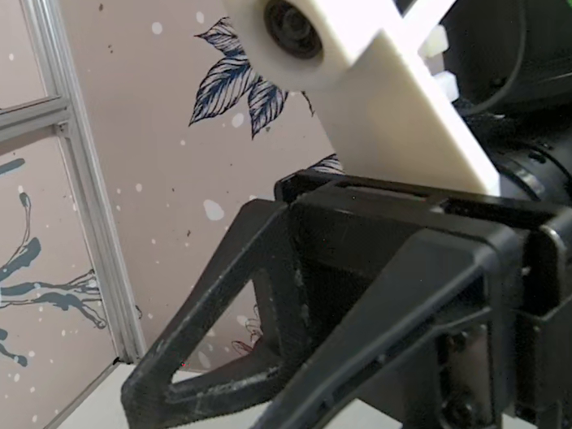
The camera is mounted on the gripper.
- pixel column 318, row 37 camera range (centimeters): 14.5
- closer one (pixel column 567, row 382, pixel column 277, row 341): pixel column 567, row 382
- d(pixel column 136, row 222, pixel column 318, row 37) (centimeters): 76.8
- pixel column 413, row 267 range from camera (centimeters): 14.5
